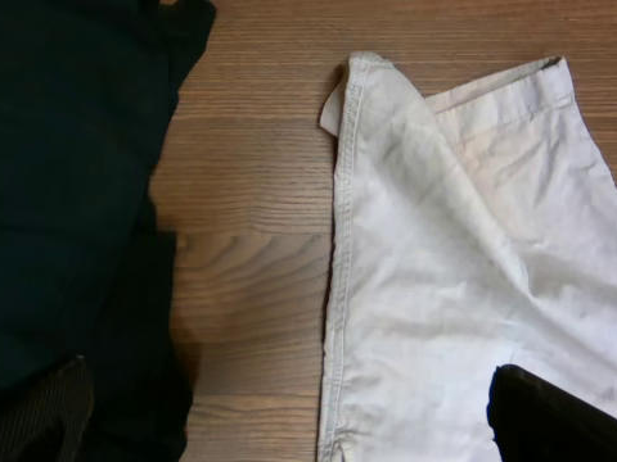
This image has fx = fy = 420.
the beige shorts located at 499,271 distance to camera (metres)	0.33
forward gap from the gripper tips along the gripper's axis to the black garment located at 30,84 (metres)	0.23
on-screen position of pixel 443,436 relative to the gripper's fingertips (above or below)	below
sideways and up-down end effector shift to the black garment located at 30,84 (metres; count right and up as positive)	(-0.18, 0.04)
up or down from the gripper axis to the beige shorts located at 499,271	down
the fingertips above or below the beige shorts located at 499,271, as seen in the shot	below
